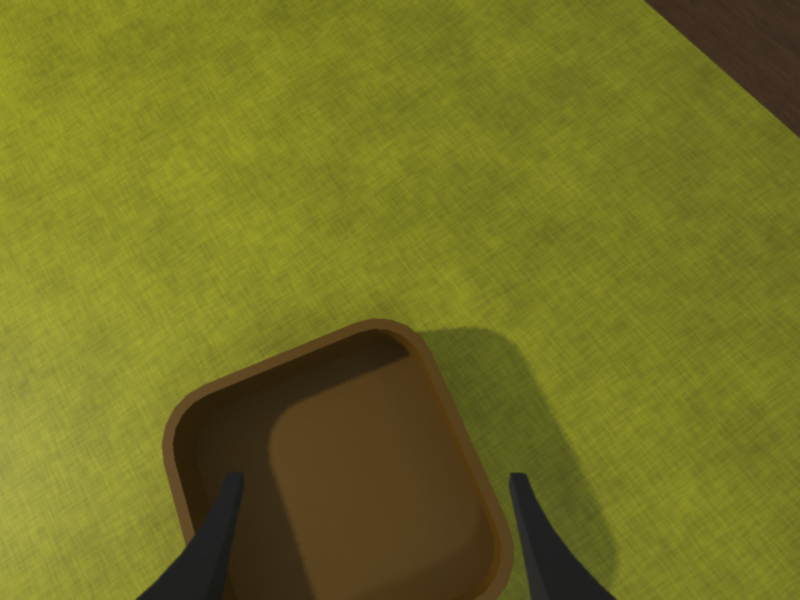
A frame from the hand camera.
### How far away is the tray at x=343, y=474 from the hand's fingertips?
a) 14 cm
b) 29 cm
b

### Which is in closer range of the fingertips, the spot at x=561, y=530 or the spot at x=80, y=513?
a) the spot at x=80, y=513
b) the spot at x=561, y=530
b

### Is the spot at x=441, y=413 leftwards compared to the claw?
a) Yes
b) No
b

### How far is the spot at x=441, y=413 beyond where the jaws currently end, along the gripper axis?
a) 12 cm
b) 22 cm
b

